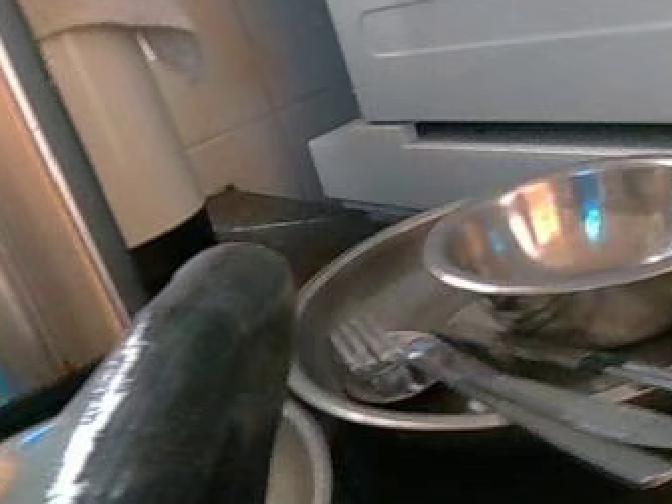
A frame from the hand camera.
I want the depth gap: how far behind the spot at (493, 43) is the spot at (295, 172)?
~24.9 cm
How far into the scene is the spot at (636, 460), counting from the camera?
~18.2 cm
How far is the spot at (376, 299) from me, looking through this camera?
~35.1 cm
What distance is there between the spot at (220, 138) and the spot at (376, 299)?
~35.3 cm
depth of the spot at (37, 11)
~44.8 cm
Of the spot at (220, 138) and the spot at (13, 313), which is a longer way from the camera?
the spot at (220, 138)
